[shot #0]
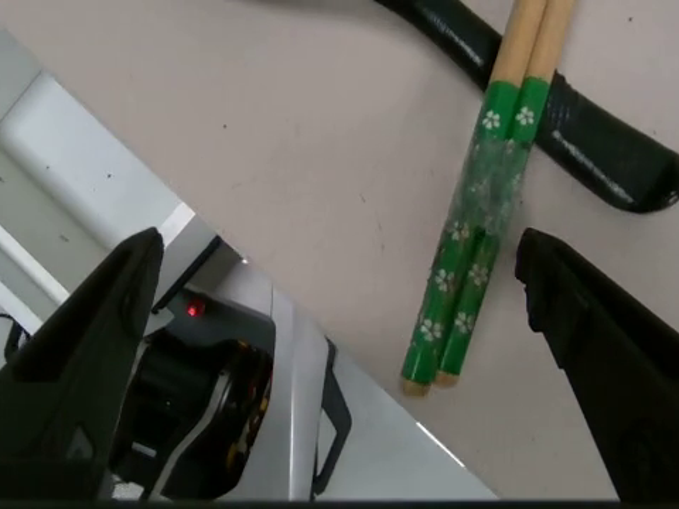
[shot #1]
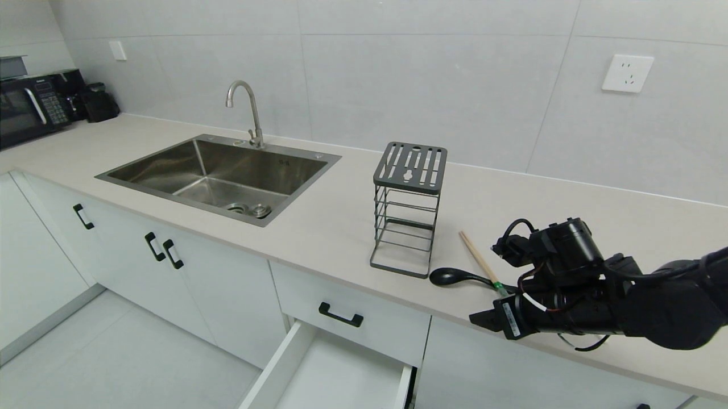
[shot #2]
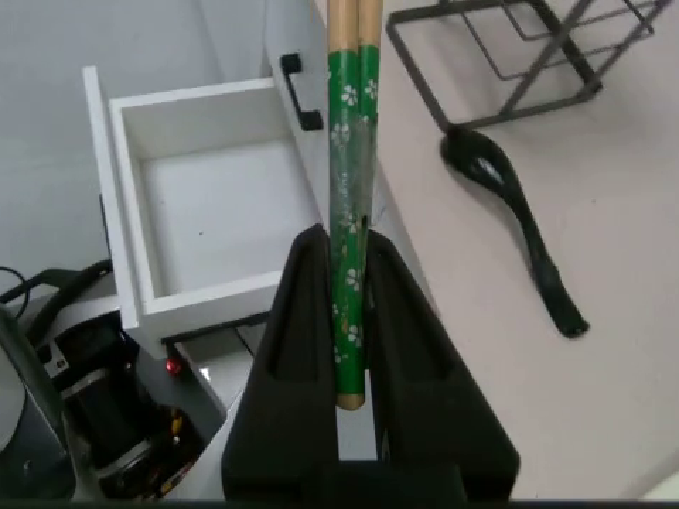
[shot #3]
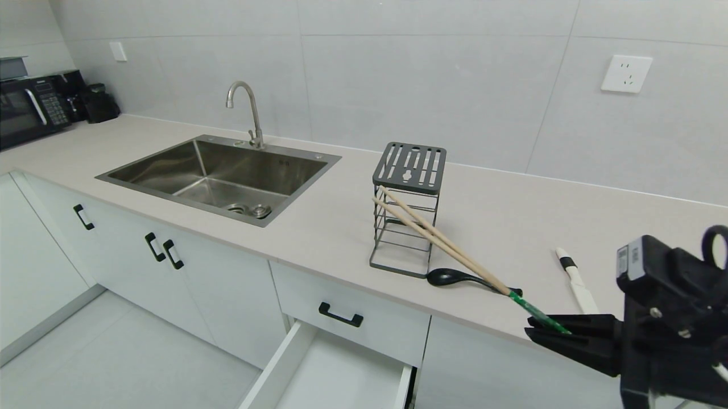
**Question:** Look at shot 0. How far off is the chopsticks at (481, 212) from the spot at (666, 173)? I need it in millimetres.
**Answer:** 56 millimeters

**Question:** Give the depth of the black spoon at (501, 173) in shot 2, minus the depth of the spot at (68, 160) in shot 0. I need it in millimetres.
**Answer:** -231 millimeters

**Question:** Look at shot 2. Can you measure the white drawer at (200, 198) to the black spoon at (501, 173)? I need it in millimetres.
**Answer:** 550 millimeters

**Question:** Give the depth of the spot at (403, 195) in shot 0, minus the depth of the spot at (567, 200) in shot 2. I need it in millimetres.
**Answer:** -226 millimeters

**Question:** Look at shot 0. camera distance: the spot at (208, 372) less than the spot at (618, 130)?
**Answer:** nope

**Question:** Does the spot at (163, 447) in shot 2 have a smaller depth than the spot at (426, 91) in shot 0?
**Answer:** nope

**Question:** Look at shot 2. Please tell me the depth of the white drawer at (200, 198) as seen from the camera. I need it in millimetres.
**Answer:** 750 millimeters

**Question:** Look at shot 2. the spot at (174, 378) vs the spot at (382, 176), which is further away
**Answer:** the spot at (174, 378)

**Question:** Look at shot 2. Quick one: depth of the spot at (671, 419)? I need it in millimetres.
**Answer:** 315 millimeters

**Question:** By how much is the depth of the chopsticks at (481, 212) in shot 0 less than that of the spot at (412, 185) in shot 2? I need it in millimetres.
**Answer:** 229 millimeters

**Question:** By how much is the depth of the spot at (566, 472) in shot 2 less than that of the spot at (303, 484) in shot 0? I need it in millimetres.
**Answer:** 394 millimeters

